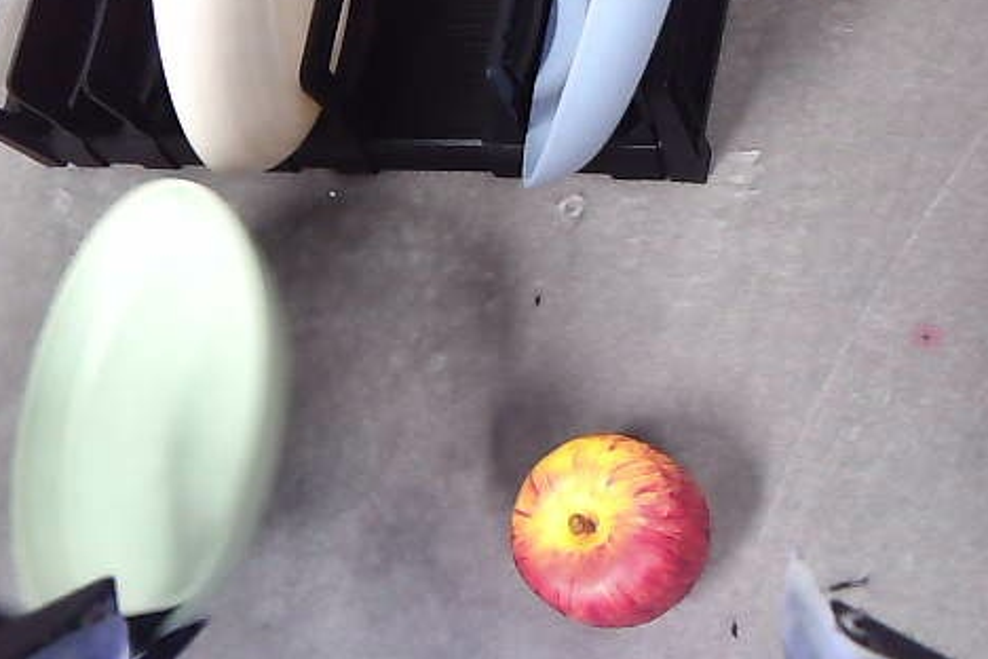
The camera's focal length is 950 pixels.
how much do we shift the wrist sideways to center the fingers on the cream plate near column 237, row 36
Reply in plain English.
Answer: The left/right displacement of the cream plate near column 237, row 36 relative to the tool tip is 81mm to the left.
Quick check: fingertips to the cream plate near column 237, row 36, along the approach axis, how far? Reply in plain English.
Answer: Moving straight along its axis, the tool tip reaches the level of the cream plate near column 237, row 36 after 258mm.
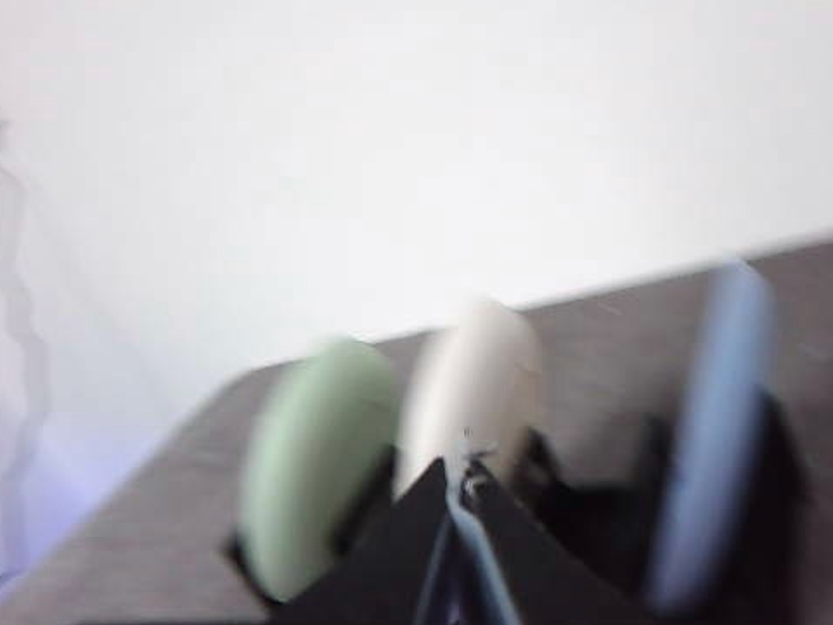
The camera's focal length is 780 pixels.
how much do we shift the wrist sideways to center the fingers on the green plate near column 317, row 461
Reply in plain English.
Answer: The left/right displacement of the green plate near column 317, row 461 relative to the tool tip is 97mm to the left.
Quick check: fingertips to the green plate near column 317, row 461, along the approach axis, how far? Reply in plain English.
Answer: Moving straight along its axis, the tool tip reaches the level of the green plate near column 317, row 461 after 356mm.
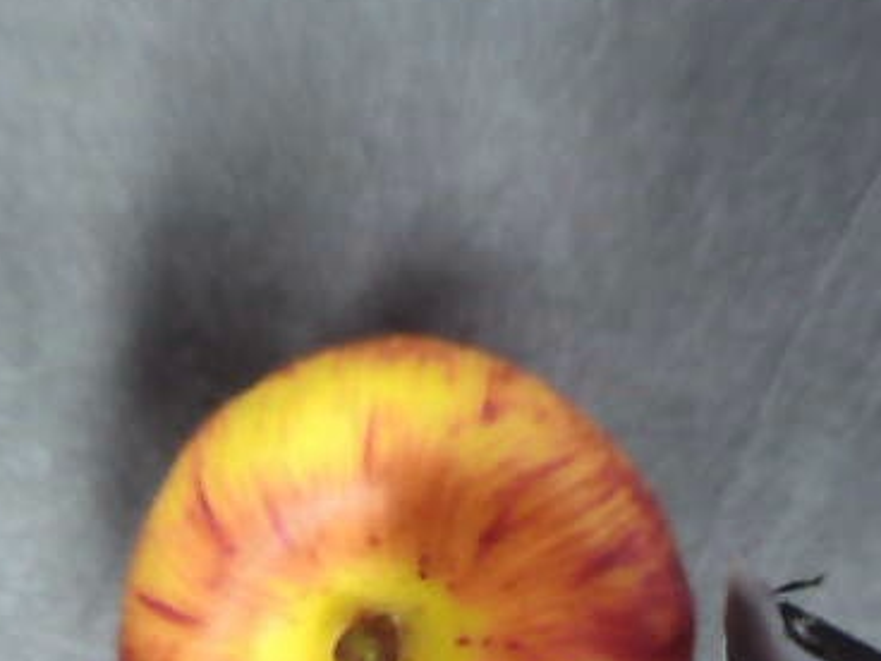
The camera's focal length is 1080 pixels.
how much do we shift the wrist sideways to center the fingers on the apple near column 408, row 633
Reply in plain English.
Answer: The left/right displacement of the apple near column 408, row 633 relative to the tool tip is 5mm to the right.
